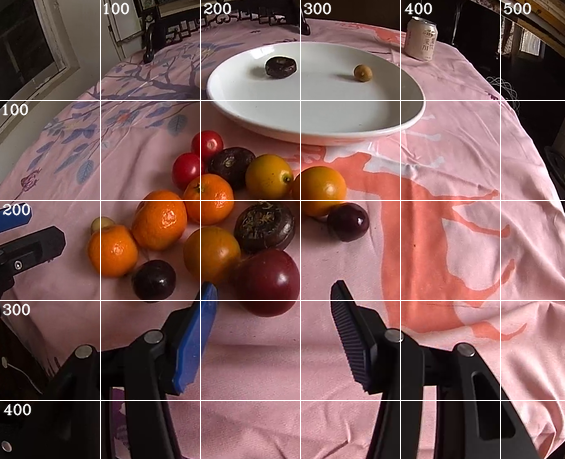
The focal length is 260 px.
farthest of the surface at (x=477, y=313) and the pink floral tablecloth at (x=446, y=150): pink floral tablecloth at (x=446, y=150)
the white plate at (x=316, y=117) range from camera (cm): 25.0
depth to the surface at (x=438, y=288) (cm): 15.3
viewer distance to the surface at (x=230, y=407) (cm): 11.3
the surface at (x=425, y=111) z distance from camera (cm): 26.4
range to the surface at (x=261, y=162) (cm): 17.9
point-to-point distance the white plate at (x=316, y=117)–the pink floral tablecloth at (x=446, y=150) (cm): 14.6
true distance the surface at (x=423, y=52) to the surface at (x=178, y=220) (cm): 53.5
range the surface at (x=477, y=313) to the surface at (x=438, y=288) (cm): 3.9
